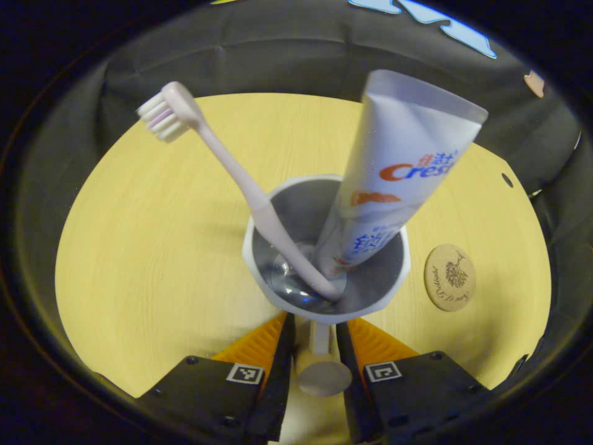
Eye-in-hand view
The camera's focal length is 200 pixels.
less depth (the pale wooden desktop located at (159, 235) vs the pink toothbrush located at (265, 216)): The pink toothbrush.
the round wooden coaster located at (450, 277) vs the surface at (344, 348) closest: The surface at (344, 348).
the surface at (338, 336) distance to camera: 99mm.
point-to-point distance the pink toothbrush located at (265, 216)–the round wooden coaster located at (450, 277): 232mm.
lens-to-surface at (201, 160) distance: 236mm.
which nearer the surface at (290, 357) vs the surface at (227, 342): The surface at (290, 357).
